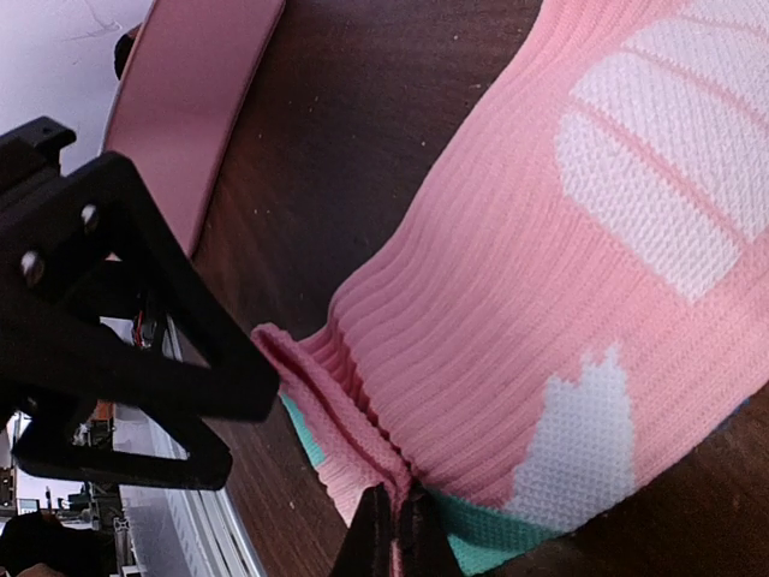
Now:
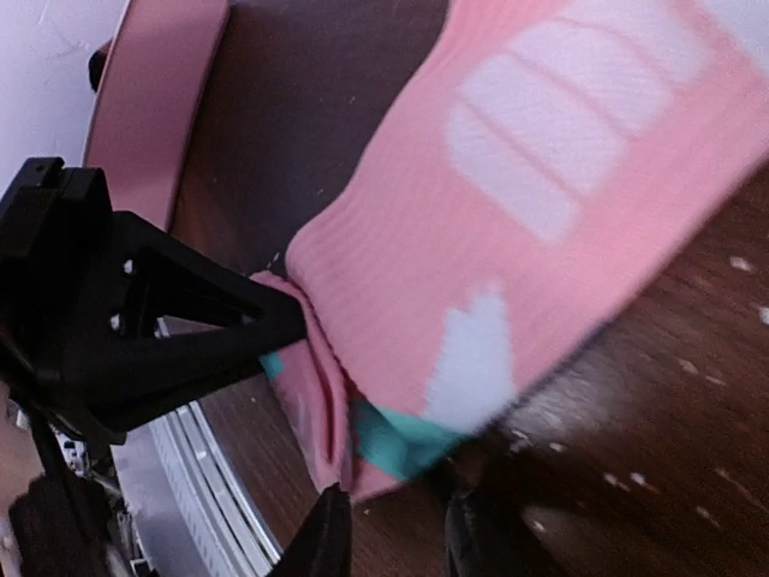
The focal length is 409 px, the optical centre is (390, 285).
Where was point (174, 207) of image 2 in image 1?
[202, 229]
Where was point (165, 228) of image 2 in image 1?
[189, 252]
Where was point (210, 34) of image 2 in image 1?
[261, 25]
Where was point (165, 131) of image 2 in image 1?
[197, 137]
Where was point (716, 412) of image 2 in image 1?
on the gripper
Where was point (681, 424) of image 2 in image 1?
on the gripper
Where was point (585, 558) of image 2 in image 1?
on the gripper
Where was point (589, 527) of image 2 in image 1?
on the gripper
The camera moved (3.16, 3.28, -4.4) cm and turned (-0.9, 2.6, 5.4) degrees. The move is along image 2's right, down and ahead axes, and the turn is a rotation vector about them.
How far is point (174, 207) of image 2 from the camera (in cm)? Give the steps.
In image 1: (202, 229)
Lens distortion: too large to triangulate
Depth ≈ 29.8 cm
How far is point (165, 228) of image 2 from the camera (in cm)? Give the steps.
In image 1: (189, 252)
Lens distortion: too large to triangulate
Depth ≈ 29.8 cm
